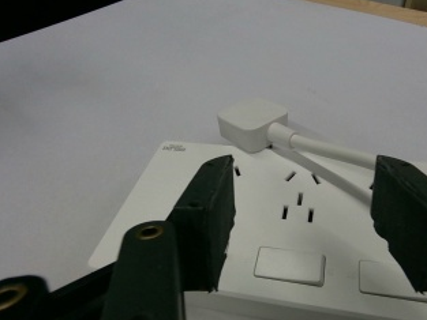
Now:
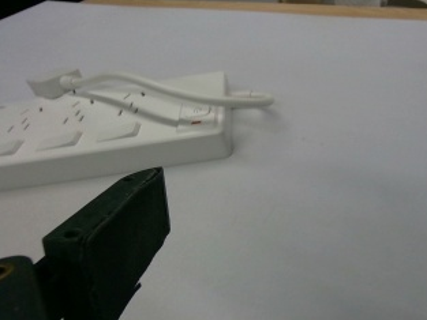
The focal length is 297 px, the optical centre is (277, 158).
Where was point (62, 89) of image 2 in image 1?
[267, 142]
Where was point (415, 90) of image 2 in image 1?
out of view
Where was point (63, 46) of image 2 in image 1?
[221, 43]
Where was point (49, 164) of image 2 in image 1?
[275, 304]
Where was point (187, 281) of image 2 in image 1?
out of view
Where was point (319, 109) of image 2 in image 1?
out of view
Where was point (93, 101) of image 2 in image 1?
[317, 177]
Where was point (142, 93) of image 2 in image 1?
hidden
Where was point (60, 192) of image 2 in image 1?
out of view
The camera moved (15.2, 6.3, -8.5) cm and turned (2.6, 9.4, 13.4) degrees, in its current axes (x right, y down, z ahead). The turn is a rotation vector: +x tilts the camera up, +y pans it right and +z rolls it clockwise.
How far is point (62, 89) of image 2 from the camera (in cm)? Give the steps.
In image 1: (267, 142)
Lens distortion: small
With the camera's turn undone = (267, 142) rotated by (-2.6, -9.4, -13.4) degrees = (216, 164)
Shift in x = 216 - 62 = 154 px
Pixels from centre = 216 - 277 = -61 px
Depth = (focal length × move right - pixels from centre × move ahead) / shift = (297 × 15.2 - (-61) × (-8.5)) / 154 = (4514.4 - 518.5) / 154 = 3995.9 / 154 = 25.9 cm
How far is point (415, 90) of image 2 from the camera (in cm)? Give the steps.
In image 1: out of view, so can't triangulate
Depth by eye ≈ 25.4 cm
